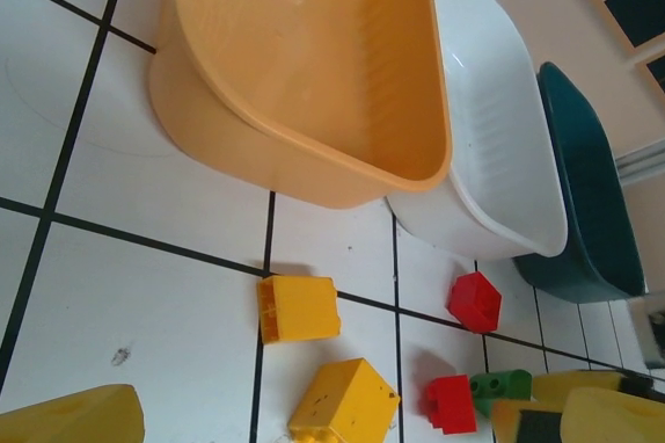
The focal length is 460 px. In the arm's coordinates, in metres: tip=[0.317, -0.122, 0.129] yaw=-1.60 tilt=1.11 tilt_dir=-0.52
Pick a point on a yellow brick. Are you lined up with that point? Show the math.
Yellow brick: pixel (342, 413)
Where the gripper would land if lowered vertically: (133, 430)
Offset right in the picture ~ 0.078 m
Offset up in the picture ~ 0.009 m
Picture right, in the arm's axes = (cos(yaw), sin(yaw)) = (cos(-1.60), sin(-1.60)) = (-0.029, -1.000)
Picture up, in the arm's axes = (-sin(yaw), cos(yaw)) = (1.000, -0.029)
Move = offset right * picture right + offset up * picture up = 0.078 * (-0.029, -1.000) + 0.009 * (1.000, -0.029) = (0.007, -0.078) m
Goal = tip + move = (0.317, -0.122) + (0.007, -0.078) = (0.324, -0.200) m
Distance to move = sqrt(0.007**2 + (-0.078)**2) = 0.078 m
Lined up (within 0.02 m)? 0.078 >= 0.02, so no
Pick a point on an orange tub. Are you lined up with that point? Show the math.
Orange tub: pixel (301, 158)
Where the gripper would land if lowered vertically: (133, 430)
Offset right in the picture ~ 0.029 m
Offset up in the picture ~ 0.109 m
Picture right, in the arm's axes = (cos(yaw), sin(yaw)) = (cos(-1.60), sin(-1.60)) = (-0.029, -1.000)
Picture up, in the arm's axes = (-sin(yaw), cos(yaw)) = (1.000, -0.029)
Move = offset right * picture right + offset up * picture up = 0.029 * (-0.029, -1.000) + 0.109 * (1.000, -0.029) = (0.108, -0.032) m
Goal = tip + move = (0.317, -0.122) + (0.108, -0.032) = (0.425, -0.154) m
Distance to move = sqrt(0.108**2 + (-0.032)**2) = 0.113 m
Lined up (within 0.02 m)? 0.113 >= 0.02, so no
